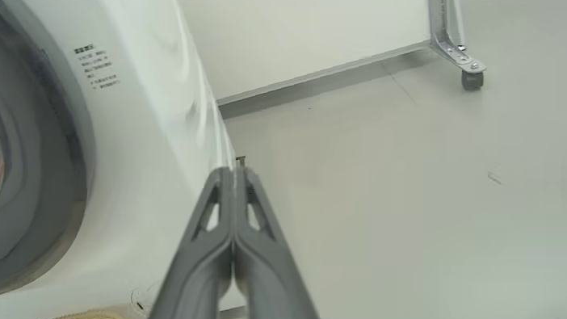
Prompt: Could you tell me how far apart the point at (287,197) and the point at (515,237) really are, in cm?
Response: Best guess: 39.4 centimeters.

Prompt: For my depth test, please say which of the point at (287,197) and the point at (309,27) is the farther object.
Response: The point at (309,27), by depth.

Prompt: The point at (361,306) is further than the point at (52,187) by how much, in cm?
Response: Approximately 23.4 centimeters.

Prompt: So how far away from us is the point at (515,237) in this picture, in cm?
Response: The point at (515,237) sits about 67.1 centimeters away.

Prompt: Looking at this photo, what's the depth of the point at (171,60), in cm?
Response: I'd say 54.3 centimeters.

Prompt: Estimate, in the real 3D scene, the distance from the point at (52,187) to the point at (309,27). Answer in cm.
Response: They're about 78.9 centimeters apart.

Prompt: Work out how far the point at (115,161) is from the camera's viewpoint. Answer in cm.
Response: 43.4 centimeters, roughly.

